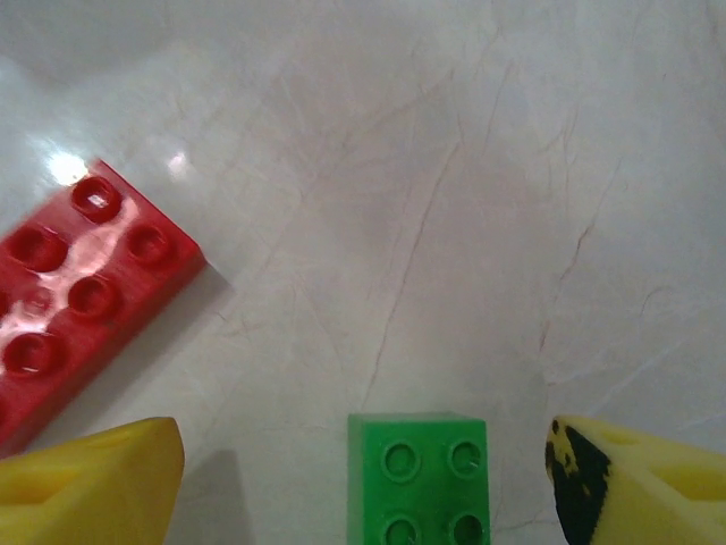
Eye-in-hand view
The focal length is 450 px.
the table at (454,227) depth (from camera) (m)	0.140
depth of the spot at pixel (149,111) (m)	0.127
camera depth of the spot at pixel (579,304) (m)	0.145
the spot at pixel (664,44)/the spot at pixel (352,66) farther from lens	spot at pixel (664,44)
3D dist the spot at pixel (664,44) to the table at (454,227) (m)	0.124
